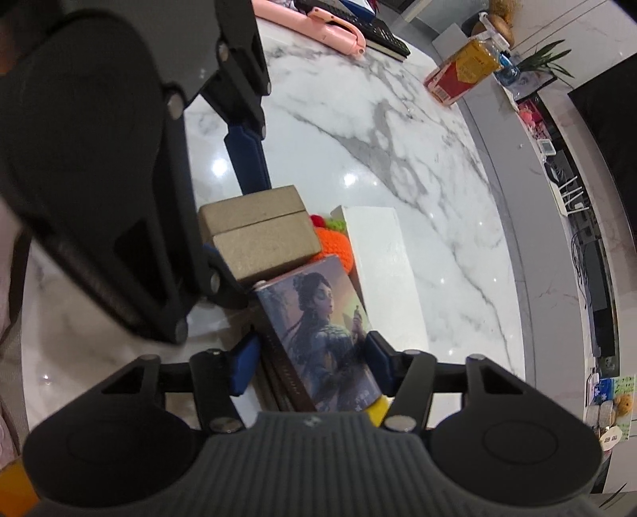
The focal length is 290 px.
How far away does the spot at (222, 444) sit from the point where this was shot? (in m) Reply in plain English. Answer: Along the camera's viewing axis, the spot at (222, 444) is 0.046 m out.
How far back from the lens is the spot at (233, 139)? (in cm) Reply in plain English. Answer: The spot at (233, 139) has a depth from the camera of 13.0 cm.
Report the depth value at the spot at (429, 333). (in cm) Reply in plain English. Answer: Measured from the camera, the spot at (429, 333) is 27.7 cm away.
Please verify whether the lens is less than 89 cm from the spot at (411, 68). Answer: Yep
